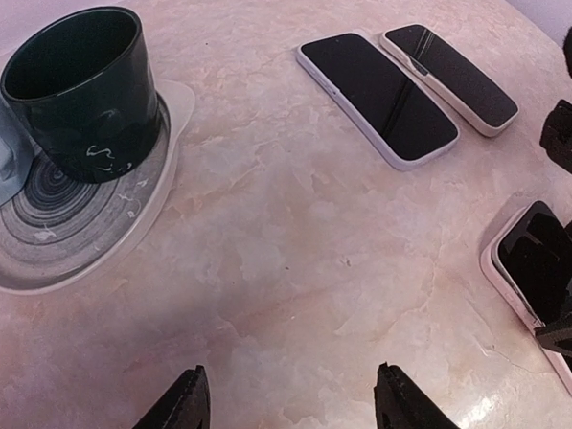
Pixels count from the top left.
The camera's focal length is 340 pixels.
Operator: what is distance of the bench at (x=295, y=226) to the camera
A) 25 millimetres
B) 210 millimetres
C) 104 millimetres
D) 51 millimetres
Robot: B
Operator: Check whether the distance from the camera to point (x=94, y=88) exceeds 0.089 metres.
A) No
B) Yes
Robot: B
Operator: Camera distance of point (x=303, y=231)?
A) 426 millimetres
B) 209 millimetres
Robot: B
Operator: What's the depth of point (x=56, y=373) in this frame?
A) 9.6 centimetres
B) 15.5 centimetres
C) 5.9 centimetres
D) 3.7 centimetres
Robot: B
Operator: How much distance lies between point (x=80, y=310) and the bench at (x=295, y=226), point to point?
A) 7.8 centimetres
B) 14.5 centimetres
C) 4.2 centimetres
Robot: B
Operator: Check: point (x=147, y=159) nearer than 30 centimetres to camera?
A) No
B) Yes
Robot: B
